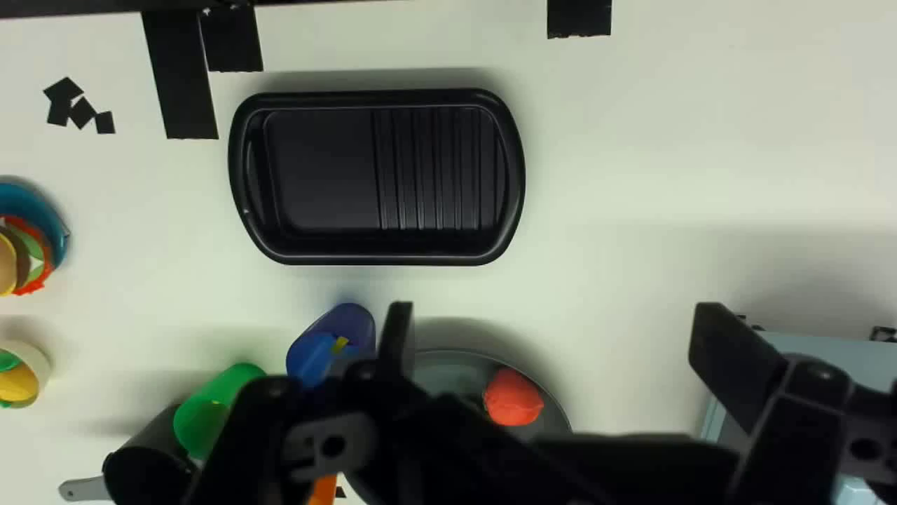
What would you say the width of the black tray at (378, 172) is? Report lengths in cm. 15.0 centimeters
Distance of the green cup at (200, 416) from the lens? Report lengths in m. 0.503 meters
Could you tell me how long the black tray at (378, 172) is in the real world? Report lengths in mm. 258 millimeters
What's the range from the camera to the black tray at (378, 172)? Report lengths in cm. 46.6 centimeters
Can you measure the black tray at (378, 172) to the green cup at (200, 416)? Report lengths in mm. 296 millimeters
